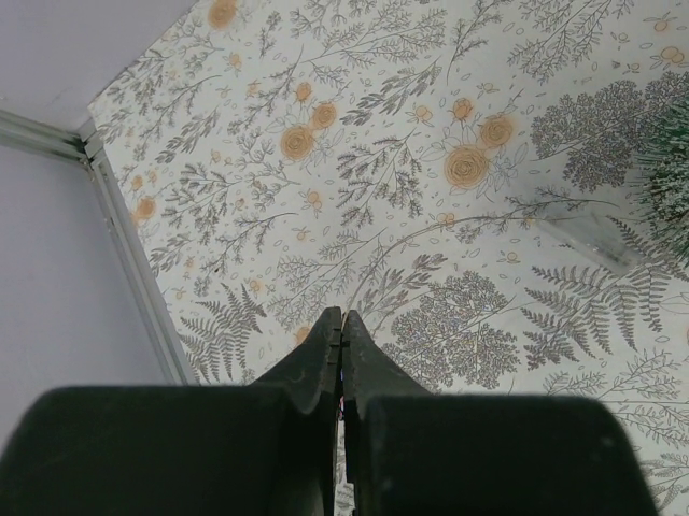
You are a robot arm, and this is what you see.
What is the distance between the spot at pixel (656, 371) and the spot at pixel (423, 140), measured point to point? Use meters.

0.277 meters

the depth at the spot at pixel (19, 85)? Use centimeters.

51.1 centimeters

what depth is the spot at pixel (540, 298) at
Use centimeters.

36.1 centimeters

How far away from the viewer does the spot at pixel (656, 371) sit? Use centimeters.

32.8 centimeters

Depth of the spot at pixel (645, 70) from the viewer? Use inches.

13.4 inches

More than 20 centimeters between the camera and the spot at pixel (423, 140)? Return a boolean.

true

